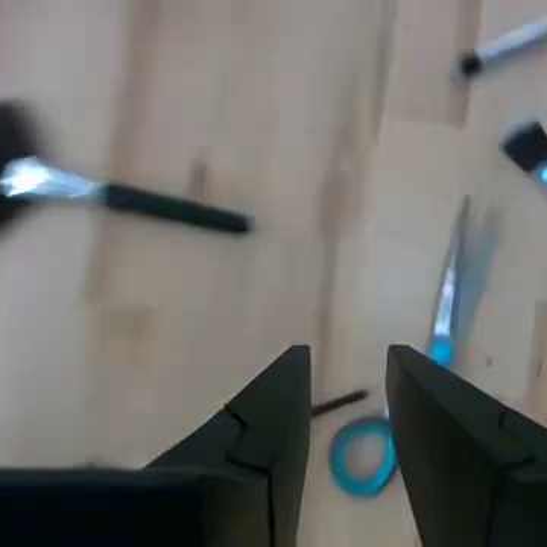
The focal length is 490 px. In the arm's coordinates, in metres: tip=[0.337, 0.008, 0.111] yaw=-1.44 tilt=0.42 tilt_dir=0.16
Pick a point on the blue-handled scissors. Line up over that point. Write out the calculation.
Blue-handled scissors: at (464, 271)
Spot straight below the gripper: (333, 337)
Error right in the image ≈ 0.064 m
Error up in the image ≈ 0.032 m
Image right, in the arm's axes = (cos(yaw), sin(yaw)) = (cos(-1.44), sin(-1.44)) = (0.130, -0.991)
Image up, in the arm's axes = (-sin(yaw), cos(yaw)) = (0.991, 0.130)
Move = error right × image right + error up × image up = 0.064 × (0.130, -0.991) + 0.032 × (0.991, 0.130) = (0.040, -0.059) m
New position = tip + move = (0.337, 0.008) + (0.040, -0.059) = (0.377, -0.051) m
Distance to move = √(0.040² + (-0.059)²) = 0.071 m
Lined up already (within 0.02 m)? 0.071 ≥ 0.02, so no
